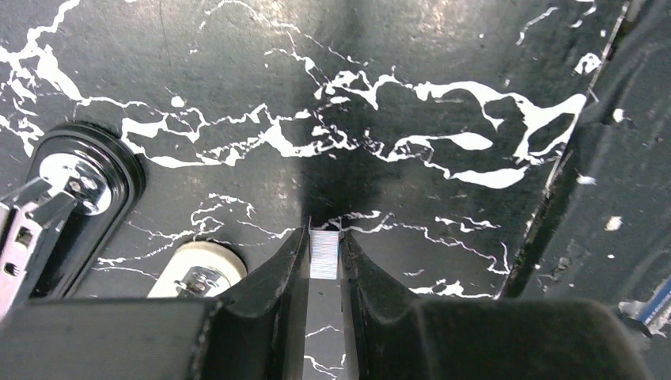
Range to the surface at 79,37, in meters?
0.117

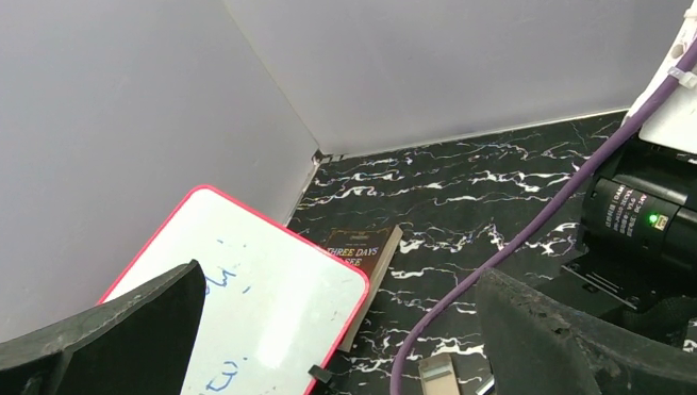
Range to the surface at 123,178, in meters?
0.687

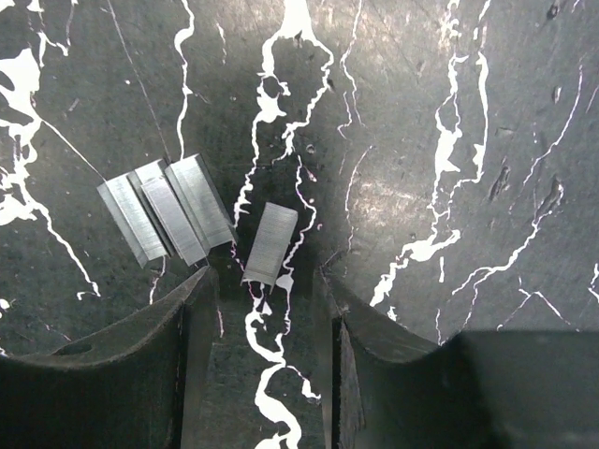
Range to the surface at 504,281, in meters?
0.168

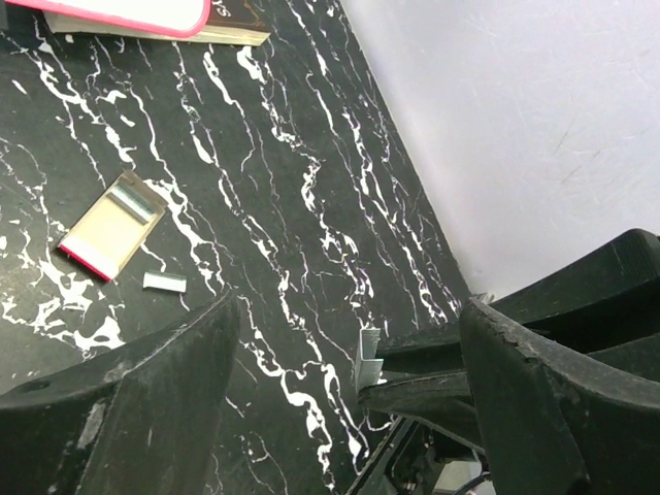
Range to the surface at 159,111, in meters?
0.375

